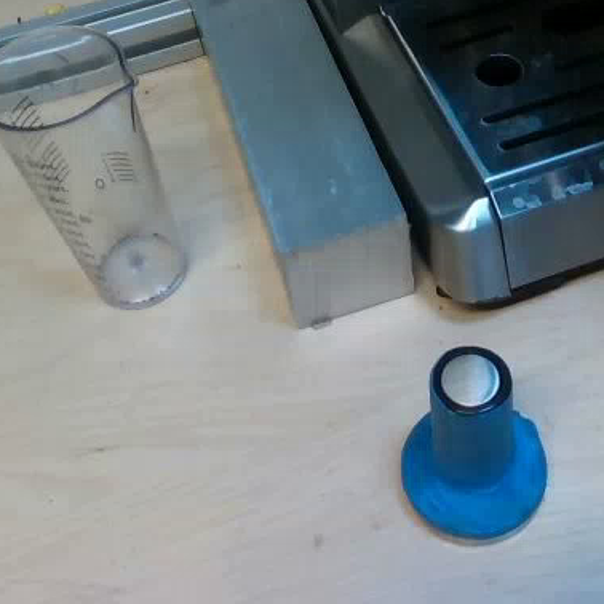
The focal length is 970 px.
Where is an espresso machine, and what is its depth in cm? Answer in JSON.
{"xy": [577, 27], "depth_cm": 40.6}
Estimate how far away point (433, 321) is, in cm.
38.9
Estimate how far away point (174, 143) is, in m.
0.47
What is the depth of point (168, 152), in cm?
46.8
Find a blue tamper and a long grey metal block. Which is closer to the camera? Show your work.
Blue tamper: pixel (475, 467), depth ≈ 31.1 cm
Long grey metal block: pixel (329, 203), depth ≈ 36.7 cm
Comparison: 31.1 < 36.7
Closer: blue tamper
